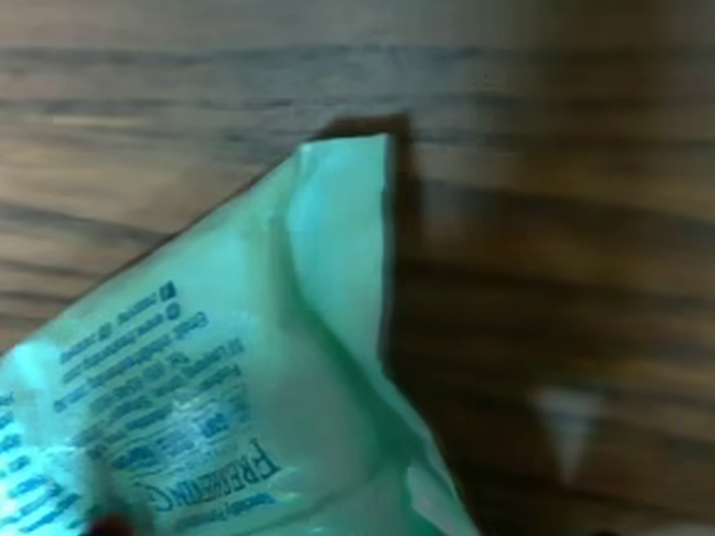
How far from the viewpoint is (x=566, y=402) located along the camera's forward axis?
9.4cm

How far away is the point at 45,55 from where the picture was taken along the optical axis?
0.296ft

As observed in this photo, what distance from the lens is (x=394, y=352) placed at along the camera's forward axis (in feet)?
0.31

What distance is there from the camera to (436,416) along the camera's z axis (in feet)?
0.32

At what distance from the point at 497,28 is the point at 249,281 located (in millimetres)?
36

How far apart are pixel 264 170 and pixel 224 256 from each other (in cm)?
1.2

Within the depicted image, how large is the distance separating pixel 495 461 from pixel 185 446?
1.50 inches

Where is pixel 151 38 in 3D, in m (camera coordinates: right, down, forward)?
(-0.023, -0.025, 0.087)

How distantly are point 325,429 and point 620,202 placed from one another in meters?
0.04

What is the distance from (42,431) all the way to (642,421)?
0.228 feet

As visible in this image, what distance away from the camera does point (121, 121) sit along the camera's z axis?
0.09 m

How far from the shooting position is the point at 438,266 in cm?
9.1

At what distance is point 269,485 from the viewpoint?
0.279ft

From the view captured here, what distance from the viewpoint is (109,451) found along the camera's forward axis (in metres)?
0.09

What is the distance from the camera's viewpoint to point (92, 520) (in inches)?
3.60

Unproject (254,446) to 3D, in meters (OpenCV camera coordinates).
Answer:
(-0.011, 0.019, 0.085)

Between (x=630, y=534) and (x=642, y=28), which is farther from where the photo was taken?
(x=630, y=534)

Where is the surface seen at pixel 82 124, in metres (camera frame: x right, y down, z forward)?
(-0.032, -0.017, 0.092)

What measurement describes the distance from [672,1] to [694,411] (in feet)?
0.15
